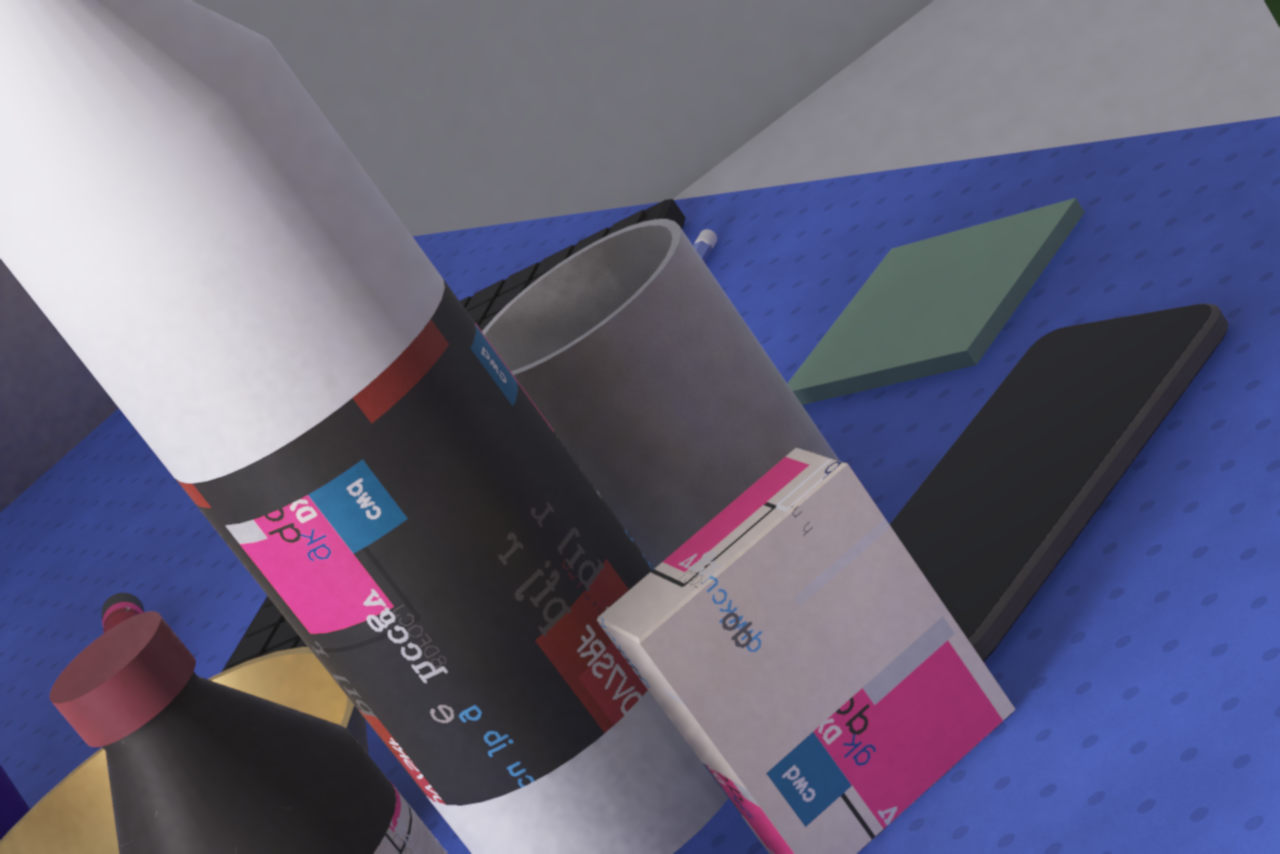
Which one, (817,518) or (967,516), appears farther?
(967,516)

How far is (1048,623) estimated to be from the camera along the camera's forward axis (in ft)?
2.412

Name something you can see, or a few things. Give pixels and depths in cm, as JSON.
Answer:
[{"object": "box", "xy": [808, 660], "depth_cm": 68.3}, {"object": "tile", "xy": [934, 304], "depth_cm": 94.1}]

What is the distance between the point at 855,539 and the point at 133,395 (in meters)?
0.186

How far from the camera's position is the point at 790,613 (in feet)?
2.230

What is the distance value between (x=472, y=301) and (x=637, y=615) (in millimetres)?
555

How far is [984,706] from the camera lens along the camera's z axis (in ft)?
2.310

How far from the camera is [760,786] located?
2.240ft

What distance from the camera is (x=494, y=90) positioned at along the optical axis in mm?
3540

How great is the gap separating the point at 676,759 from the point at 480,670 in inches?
2.43

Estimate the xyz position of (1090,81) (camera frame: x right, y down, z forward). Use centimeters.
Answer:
(49.8, -38.2, 309.5)

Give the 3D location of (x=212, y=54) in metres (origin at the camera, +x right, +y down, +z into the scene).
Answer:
(-0.105, -0.092, 0.689)

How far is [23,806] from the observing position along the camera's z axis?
3.464 ft

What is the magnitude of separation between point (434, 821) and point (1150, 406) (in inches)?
9.88

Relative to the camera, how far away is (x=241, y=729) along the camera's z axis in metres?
0.614

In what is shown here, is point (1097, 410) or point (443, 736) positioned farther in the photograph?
point (1097, 410)

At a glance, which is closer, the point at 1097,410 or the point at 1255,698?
the point at 1255,698

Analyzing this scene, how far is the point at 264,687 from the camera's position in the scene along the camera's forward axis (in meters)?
0.907
